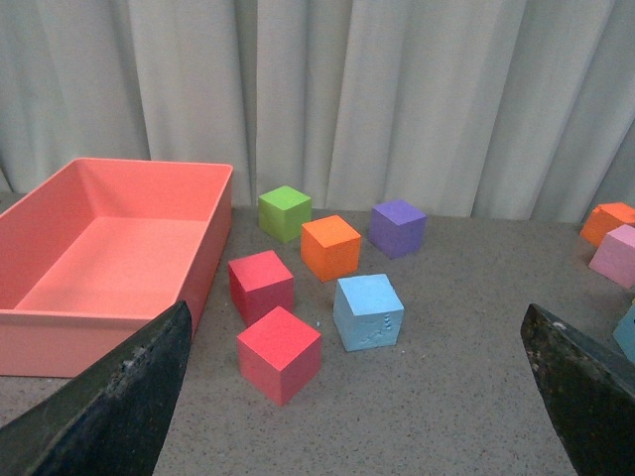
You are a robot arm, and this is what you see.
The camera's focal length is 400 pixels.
**Which direction, left or right, in the camera's frame, would you tell someone to slide the gripper so it sits level with the marked blue block at column 369, row 307 side to side?**
right

**Which edge of the marked blue block at column 369, row 307, left or right as the camera sees it, should a person grab to hold it at the end nearest the gripper?**
left

**If the gripper and the red cube at column 281, row 347 were listed in the camera's left-to-right order, would the red cube at column 281, row 347 come last?**
no

